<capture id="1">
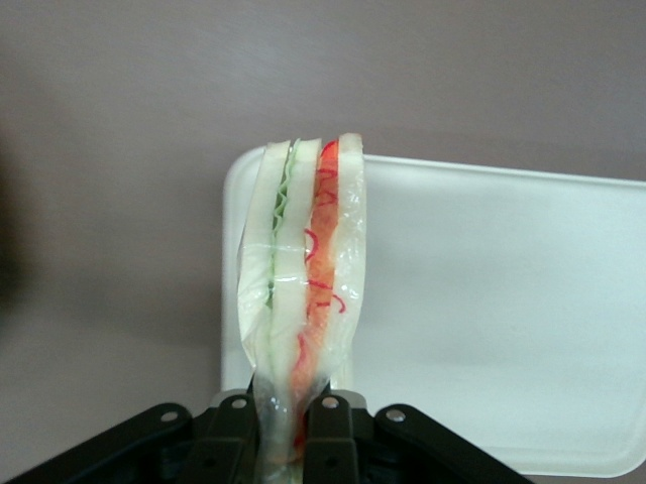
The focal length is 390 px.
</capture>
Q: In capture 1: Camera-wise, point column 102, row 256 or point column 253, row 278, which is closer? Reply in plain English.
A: Measured from the camera, the closer of point column 102, row 256 and point column 253, row 278 is point column 253, row 278.
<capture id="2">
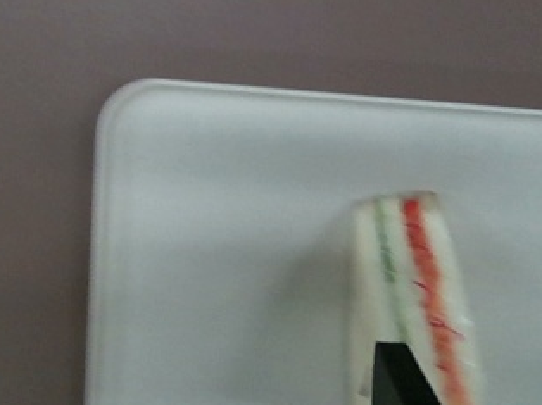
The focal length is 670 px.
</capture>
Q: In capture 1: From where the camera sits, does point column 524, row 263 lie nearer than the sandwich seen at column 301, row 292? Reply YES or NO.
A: NO.
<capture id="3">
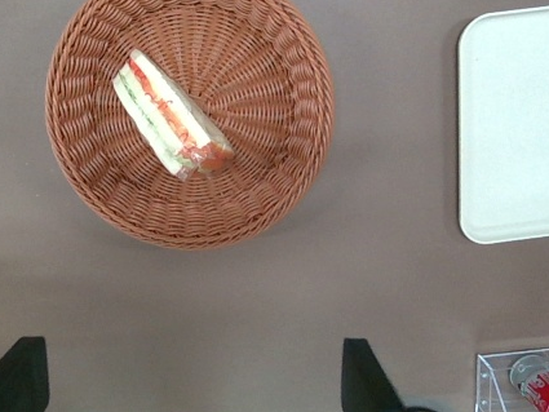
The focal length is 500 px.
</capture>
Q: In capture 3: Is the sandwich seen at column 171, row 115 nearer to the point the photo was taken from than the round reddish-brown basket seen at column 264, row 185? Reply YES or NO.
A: YES.
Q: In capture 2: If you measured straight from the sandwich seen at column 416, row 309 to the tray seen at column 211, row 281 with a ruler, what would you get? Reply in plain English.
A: The 3D distance between the sandwich seen at column 416, row 309 and the tray seen at column 211, row 281 comes to 122 millimetres.
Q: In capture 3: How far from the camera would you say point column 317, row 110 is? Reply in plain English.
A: Point column 317, row 110 appears at a camera distance of 512 millimetres.
